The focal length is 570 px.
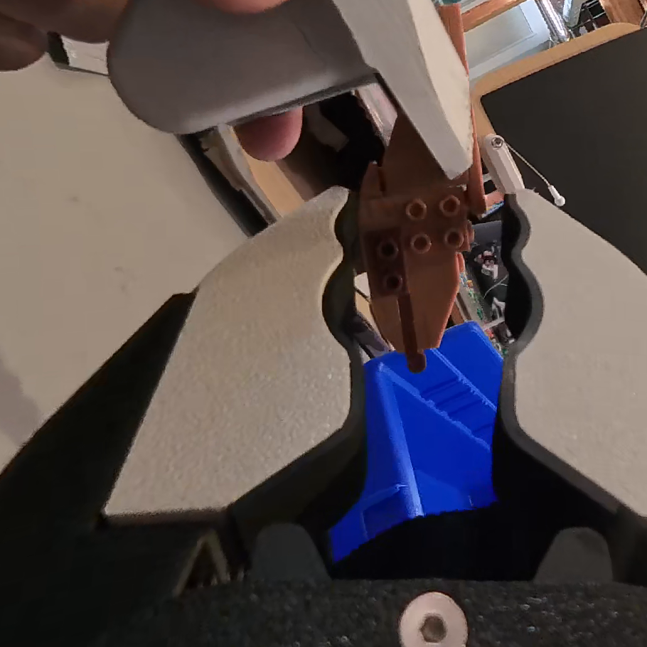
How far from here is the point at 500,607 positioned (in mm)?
54

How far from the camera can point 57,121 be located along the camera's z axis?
237mm

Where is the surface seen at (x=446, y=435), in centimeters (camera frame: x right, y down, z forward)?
(8.3, 7.1, 38.5)

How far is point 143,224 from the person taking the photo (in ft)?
0.855

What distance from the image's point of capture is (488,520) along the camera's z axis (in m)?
0.126

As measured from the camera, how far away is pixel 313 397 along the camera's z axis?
8.0 cm

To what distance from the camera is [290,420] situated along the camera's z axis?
7.8 cm

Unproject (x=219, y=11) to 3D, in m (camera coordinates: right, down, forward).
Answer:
(-0.019, -0.058, 0.103)

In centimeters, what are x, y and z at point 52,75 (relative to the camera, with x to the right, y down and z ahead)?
(-10.8, -10.3, 24.5)

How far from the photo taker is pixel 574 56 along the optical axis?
1.774 ft

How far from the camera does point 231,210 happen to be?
0.338 metres

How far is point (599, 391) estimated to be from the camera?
7.4 centimetres

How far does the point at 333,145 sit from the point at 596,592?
524 millimetres
